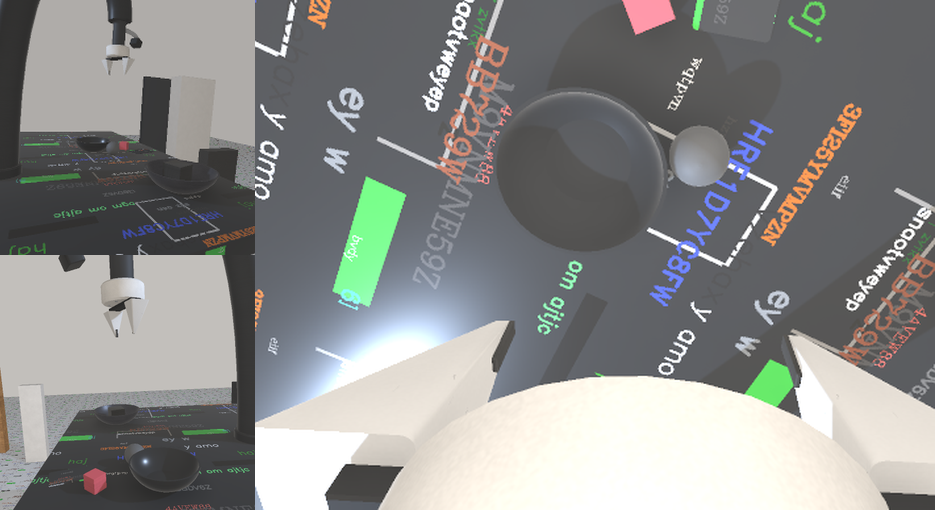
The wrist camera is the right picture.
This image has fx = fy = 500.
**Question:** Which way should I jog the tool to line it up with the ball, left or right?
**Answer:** right

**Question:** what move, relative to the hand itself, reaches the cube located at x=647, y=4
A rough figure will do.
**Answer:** left by 7 mm, up by 74 mm, forward by 232 mm

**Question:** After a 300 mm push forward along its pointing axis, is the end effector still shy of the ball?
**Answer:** no

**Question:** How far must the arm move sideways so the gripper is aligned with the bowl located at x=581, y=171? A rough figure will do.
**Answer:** left by 60 mm

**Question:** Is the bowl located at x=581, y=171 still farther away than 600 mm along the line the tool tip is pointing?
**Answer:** no

